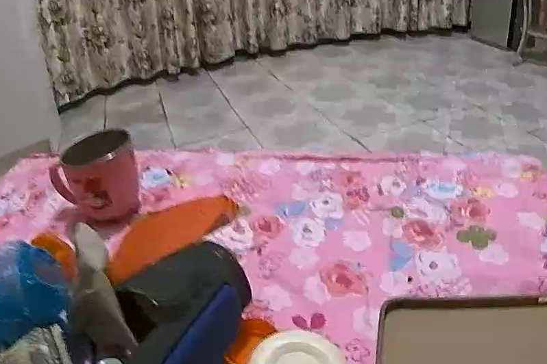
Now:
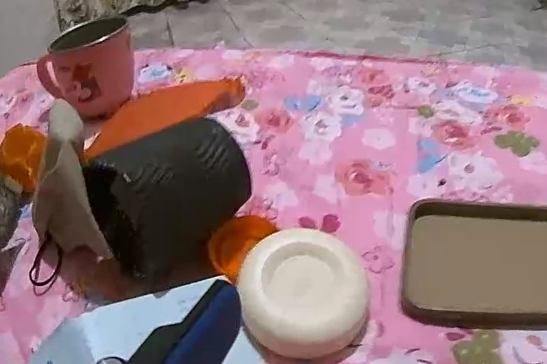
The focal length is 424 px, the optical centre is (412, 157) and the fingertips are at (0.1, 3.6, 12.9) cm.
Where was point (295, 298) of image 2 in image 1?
out of view
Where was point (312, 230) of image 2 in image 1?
[303, 331]
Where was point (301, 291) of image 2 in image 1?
out of view
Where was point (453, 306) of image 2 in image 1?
out of view
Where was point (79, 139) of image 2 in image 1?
[107, 262]
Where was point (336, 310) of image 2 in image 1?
out of view
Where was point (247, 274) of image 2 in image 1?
out of view
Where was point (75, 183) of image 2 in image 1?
[110, 303]
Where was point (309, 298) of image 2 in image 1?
out of view
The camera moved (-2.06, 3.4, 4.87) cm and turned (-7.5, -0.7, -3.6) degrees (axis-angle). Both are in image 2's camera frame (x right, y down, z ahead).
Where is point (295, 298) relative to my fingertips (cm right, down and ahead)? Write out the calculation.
Match in image 1: out of view, so can't triangulate
Estimated depth ~ 16.6 cm
Right of the camera ~ -4.9 cm
Down from the camera ~ 6.0 cm
Offset = (right, down, depth) - fingertips = (-4.9, 6.0, 16.6) - (0.1, 3.6, 12.9) = (-5.0, 2.4, 3.7) cm
Between the fingers? no
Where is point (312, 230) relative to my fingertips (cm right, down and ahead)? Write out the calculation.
Match in image 1: (303, 331)
Lens distortion: too large to triangulate
Estimated depth ~ 19.1 cm
Right of the camera = (x - centre x) * depth / focal length = (312 - 412) * 19.1 / 424 = -4.5 cm
Down from the camera = (y - centre y) * depth / focal length = (230 - 157) * 19.1 / 424 = 3.3 cm
Offset = (right, down, depth) - fingertips = (-4.5, 3.3, 19.1) - (0.1, 3.6, 12.9) = (-4.6, -0.3, 6.2) cm
Between the fingers? no
